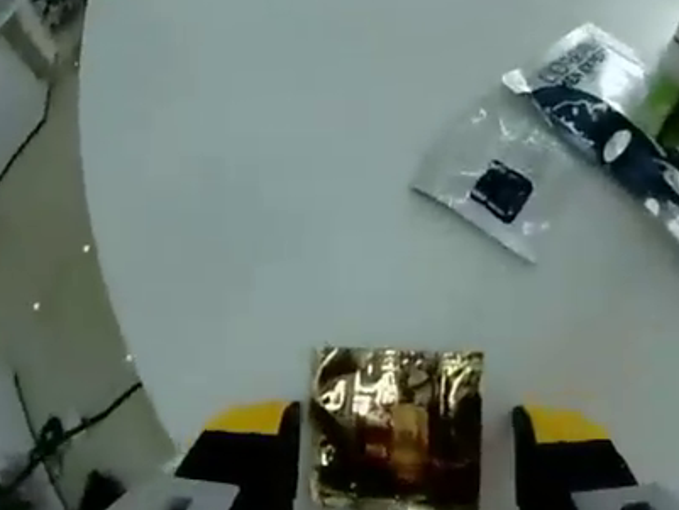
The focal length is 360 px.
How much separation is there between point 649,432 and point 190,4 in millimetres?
428

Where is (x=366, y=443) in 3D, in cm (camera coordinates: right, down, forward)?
(0.7, 7.0, 12.1)

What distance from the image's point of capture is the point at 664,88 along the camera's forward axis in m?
0.135

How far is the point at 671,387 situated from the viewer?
98 mm

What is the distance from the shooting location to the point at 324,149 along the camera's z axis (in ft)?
0.532

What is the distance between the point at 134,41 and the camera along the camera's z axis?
242 millimetres

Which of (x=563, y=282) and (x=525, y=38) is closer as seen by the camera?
(x=563, y=282)

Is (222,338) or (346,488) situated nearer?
(346,488)

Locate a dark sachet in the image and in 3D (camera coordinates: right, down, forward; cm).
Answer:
[598,116], at (12.8, -7.1, 13.6)

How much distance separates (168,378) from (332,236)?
100mm

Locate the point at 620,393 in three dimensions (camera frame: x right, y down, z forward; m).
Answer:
(0.111, 0.059, 0.105)

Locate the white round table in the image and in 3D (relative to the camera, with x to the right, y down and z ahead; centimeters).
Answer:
(276,107), at (-3.5, -7.6, 17.6)

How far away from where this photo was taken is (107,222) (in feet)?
0.586

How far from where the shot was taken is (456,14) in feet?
0.592

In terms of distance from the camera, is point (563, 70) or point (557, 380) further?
point (563, 70)

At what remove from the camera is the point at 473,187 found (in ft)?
0.470

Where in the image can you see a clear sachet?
(490,178)

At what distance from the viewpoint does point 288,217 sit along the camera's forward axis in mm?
155

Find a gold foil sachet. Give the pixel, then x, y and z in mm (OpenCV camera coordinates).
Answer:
(395, 431), at (18, 65, 120)

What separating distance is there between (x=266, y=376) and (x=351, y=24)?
20.0cm

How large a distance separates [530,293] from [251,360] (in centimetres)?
11.5
